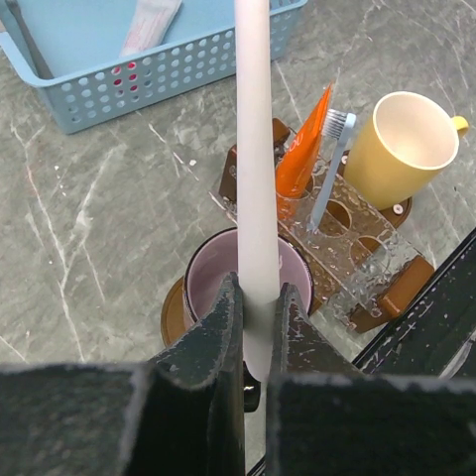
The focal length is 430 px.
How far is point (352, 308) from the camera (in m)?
0.356
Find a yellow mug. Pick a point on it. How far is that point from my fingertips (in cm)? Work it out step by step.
Where the fingertips would meet: at (268, 291), depth ≈ 14.9 cm
Yellow mug: at (417, 126), depth ≈ 40.0 cm
Ahead = object depth − fingertip depth = 40.0 − 14.9 = 25.1 cm
Right of the fingertips ≈ 12.9 cm
Down from the fingertips ≈ -12.5 cm
Straight-line distance = √(ahead² + right² + down²) = √(25.1² + 12.9² + (-12.5)²) = 30.9 cm
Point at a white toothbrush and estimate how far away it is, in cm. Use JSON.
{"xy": [338, 124], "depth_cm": 24.6}
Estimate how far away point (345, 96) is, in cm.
53.8
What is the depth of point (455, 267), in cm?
47.8
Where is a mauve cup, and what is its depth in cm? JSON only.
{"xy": [212, 263], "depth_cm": 31.6}
